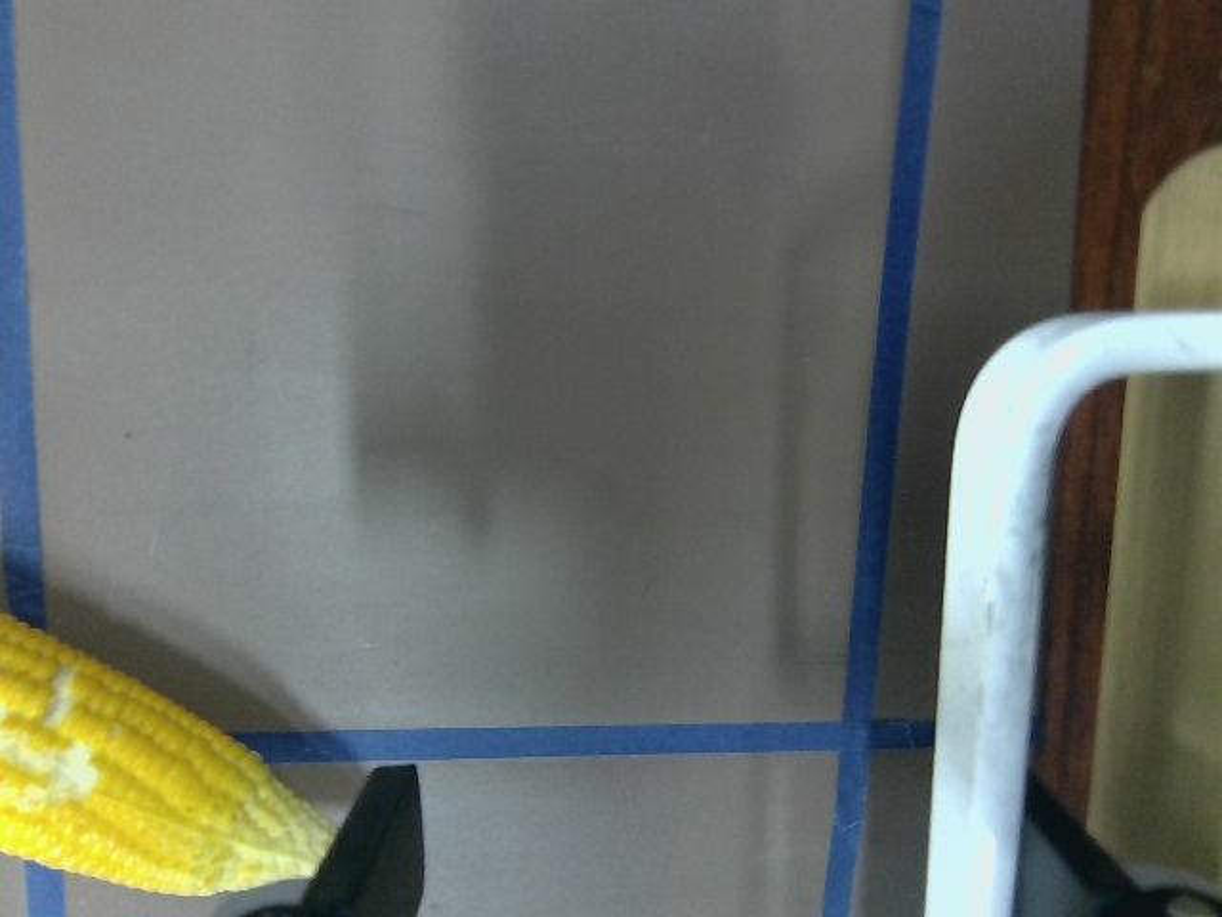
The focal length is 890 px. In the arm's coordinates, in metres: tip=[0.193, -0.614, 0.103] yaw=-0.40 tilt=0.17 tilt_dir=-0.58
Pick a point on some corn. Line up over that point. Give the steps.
Corn: at (125, 791)
Where the gripper would land: (599, 602)
Error right in the picture ≈ -0.123 m
Error up in the picture ≈ -0.026 m
Picture right, in the arm's axes = (cos(yaw), sin(yaw)) = (cos(-0.40), sin(-0.40)) = (0.921, -0.389)
Picture up, in the arm's axes = (-sin(yaw), cos(yaw)) = (0.389, 0.921)
Move = error right × picture right + error up × picture up = -0.123 × (0.921, -0.389) + (-0.026) × (0.389, 0.921) = (-0.123, 0.024) m
Goal = tip + move = (0.193, -0.614) + (-0.123, 0.024) = (0.070, -0.590) m
Distance to move = √((-0.123)² + 0.024²) = 0.125 m
Lined up before moving (within 0.02 m)? 0.125 ≥ 0.02, so no
